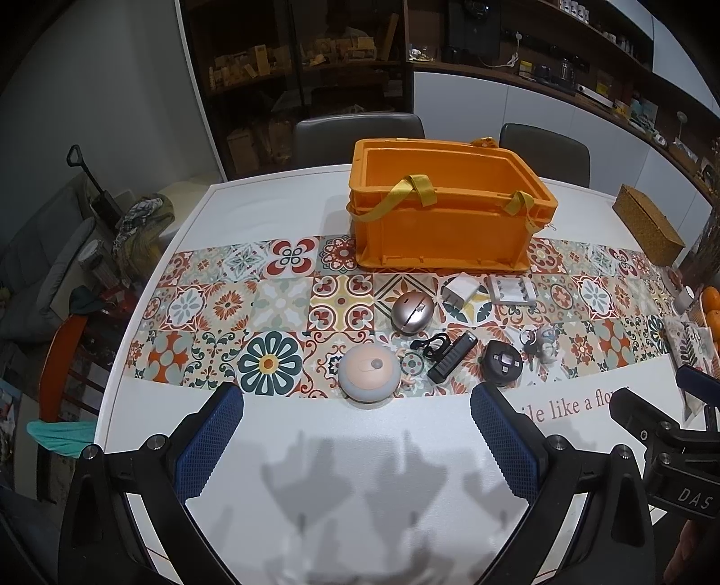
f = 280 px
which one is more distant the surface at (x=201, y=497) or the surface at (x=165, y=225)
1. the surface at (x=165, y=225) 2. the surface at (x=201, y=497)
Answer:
1
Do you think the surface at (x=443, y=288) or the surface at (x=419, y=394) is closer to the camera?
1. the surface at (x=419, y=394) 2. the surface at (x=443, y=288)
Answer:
1
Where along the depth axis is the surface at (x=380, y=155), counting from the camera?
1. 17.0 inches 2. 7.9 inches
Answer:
1
